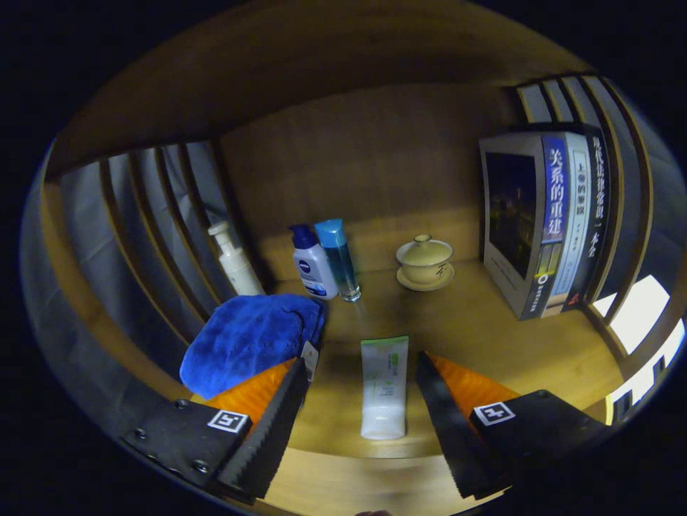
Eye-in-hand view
Seen from the camera, the point at 468,359 lies at a depth of 21.3 centimeters.
The depth of the folded blue cloth located at 249,340 is 24.6 centimeters.
Looking at the wooden countertop located at 489,337 and the white pump bottle located at 234,261, the one further back is the white pump bottle.
